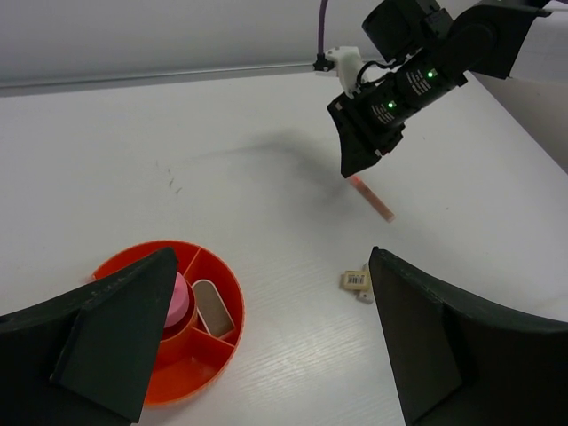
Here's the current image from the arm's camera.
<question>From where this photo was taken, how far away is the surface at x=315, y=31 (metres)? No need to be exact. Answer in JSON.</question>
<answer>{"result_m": 0.74}</answer>
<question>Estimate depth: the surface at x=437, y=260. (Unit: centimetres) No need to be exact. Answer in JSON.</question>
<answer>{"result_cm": 51}</answer>
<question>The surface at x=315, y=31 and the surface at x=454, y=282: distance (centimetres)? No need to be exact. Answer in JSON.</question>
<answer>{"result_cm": 57}</answer>
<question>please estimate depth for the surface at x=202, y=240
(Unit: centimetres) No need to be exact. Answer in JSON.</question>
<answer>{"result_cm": 45}</answer>
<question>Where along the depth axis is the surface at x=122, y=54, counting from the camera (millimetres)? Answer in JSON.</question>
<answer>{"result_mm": 622}</answer>
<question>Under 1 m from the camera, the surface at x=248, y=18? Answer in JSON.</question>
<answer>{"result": true}</answer>
